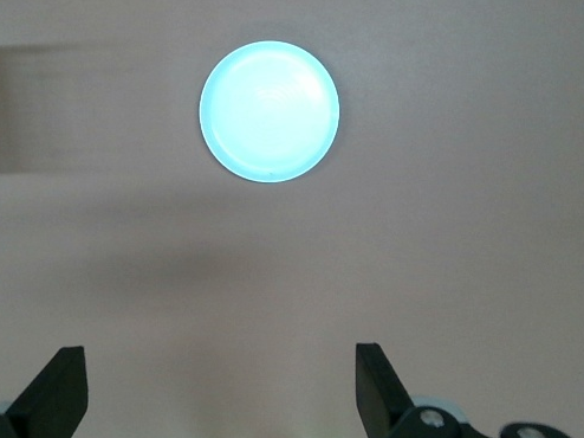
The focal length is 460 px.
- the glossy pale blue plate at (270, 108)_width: 0.186 m
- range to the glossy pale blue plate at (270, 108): 0.622 m
